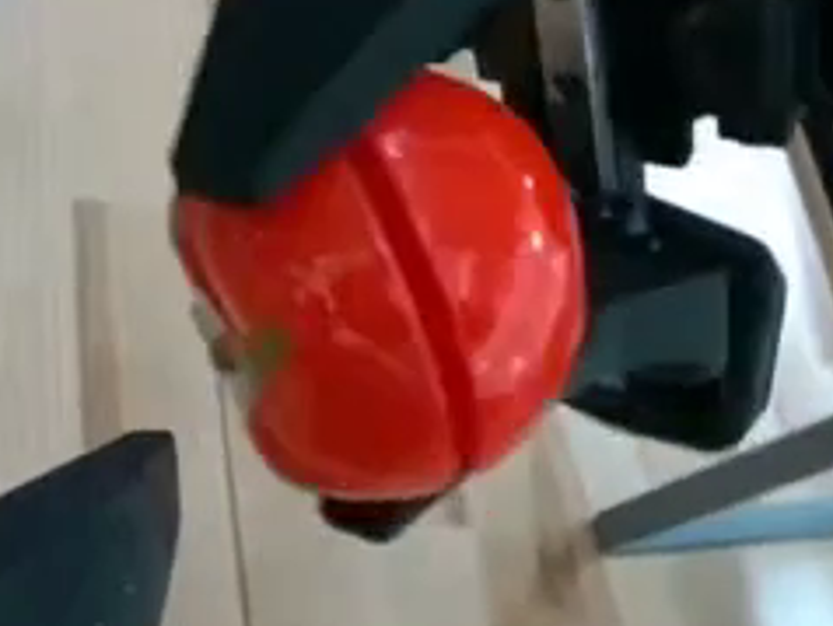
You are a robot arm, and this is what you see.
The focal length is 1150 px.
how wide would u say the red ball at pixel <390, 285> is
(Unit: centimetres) Just about 4.4 cm.
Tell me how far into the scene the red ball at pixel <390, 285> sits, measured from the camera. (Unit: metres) The camera is 0.126 m from the red ball at pixel <390, 285>.
